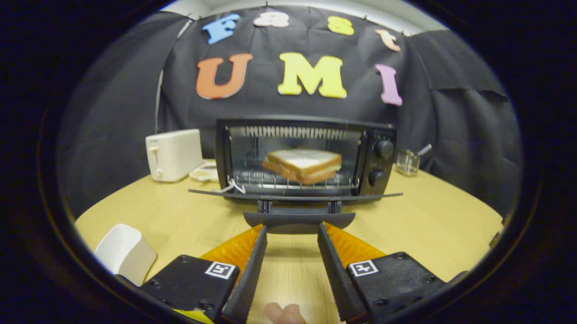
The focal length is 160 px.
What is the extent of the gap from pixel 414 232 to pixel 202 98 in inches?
36.96

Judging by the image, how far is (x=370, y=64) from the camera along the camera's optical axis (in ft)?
2.165

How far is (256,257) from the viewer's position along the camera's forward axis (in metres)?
0.089

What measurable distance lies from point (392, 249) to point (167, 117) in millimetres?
1048

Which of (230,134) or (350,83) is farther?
(350,83)

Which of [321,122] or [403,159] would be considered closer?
[321,122]

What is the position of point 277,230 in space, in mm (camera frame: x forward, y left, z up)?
(145, 11, -78)

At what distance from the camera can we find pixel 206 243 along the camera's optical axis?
0.177 metres

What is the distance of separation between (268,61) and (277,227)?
83.5cm

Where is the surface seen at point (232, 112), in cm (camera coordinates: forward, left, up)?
(67.5, 25.8, 26.6)

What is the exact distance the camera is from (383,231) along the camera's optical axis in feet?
0.659

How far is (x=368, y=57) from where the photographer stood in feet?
2.146

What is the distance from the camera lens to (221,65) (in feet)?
2.061

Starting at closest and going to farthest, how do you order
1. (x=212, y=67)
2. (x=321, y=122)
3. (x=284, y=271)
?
1. (x=284, y=271)
2. (x=321, y=122)
3. (x=212, y=67)

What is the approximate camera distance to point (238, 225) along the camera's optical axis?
234mm

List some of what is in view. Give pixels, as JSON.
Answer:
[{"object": "toaster oven", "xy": [305, 157]}]

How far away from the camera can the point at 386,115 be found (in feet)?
2.307

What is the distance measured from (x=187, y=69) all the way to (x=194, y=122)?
0.392 meters
